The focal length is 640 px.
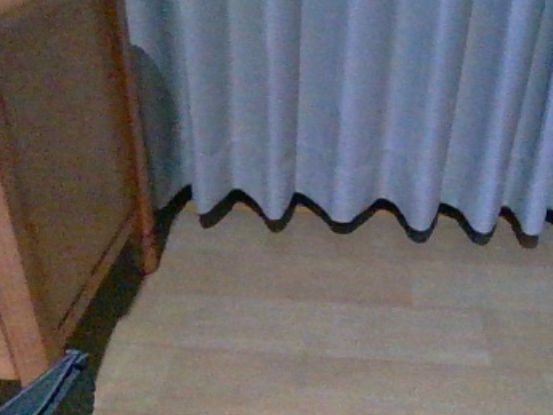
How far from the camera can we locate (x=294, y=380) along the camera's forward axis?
845 mm

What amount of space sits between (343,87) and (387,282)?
0.32m

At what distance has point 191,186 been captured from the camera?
3.781 feet

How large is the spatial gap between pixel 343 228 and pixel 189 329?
37.7 centimetres

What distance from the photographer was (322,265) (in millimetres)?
1074

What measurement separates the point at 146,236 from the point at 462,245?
548 mm

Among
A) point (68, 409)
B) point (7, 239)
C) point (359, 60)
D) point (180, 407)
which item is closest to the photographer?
point (68, 409)

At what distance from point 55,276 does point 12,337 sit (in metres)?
0.08

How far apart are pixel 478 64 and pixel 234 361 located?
0.58 m

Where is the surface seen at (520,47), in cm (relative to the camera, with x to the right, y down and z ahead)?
(35.7, -23.5, 93.2)

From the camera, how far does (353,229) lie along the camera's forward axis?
117.1 centimetres

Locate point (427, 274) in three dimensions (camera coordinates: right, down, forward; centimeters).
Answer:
(25.0, 11.2, 104.8)

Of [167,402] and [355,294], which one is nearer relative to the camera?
[167,402]

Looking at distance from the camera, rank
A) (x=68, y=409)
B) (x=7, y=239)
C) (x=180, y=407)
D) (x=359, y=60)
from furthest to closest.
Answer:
1. (x=359, y=60)
2. (x=180, y=407)
3. (x=7, y=239)
4. (x=68, y=409)

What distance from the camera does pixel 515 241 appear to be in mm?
1137

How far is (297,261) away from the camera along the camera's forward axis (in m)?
1.08

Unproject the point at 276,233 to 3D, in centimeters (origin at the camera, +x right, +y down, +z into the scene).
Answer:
(0.0, 4.8, 116.5)

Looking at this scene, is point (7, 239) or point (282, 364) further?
point (282, 364)

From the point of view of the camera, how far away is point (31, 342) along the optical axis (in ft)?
2.22

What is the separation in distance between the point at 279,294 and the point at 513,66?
496 millimetres

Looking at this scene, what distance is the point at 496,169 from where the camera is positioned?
105.0 cm

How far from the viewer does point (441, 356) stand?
34.66 inches

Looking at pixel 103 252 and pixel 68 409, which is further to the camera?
pixel 103 252
